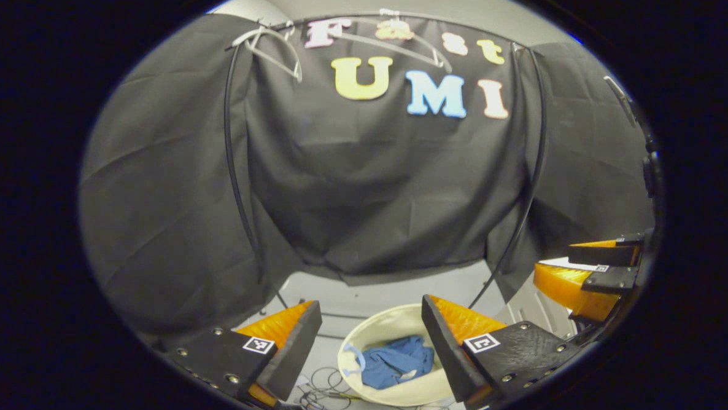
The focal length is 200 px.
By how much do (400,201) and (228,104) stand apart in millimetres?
1011

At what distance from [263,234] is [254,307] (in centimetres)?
60.0

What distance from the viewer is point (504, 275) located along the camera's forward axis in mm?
1127

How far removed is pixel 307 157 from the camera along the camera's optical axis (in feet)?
3.167

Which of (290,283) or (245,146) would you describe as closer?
(245,146)

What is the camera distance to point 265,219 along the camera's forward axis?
1.145m

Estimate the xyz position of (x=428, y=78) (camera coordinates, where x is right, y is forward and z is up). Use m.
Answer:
(0.357, 0.843, 0.802)

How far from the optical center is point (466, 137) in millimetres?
954

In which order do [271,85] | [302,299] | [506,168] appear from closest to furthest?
[271,85]
[506,168]
[302,299]

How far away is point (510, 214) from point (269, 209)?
1.589m

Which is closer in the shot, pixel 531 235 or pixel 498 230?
pixel 531 235

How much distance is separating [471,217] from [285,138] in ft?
4.114

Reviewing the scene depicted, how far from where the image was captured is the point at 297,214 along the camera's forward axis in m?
1.160

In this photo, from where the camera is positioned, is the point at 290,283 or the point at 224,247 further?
the point at 290,283

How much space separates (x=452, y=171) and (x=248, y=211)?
1.220 m

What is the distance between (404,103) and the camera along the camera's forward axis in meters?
0.914

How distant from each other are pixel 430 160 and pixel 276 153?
2.810 ft

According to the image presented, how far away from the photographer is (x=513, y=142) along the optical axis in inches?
35.56

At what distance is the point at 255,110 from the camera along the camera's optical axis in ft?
2.940

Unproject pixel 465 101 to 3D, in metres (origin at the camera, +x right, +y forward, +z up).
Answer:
(0.582, 0.875, 0.678)

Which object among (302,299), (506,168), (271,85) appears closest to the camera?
(271,85)

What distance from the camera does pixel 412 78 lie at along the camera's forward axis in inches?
33.56

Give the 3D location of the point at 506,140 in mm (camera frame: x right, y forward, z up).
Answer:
(866, 901, 446)
